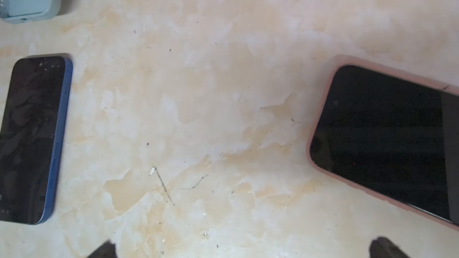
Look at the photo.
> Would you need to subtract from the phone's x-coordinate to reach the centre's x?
no
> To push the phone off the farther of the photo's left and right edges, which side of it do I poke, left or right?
left
